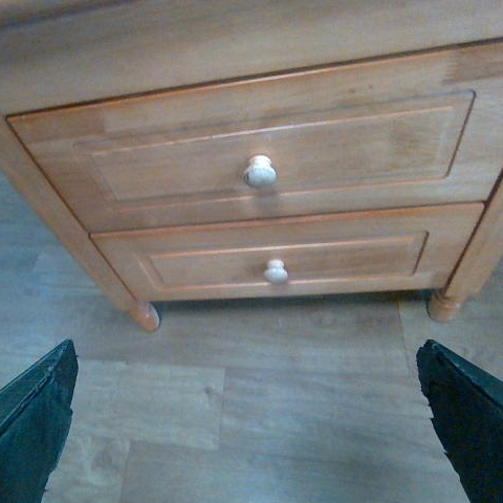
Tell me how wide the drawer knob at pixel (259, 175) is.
0.023 m.
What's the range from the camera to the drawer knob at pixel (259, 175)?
0.320 m.
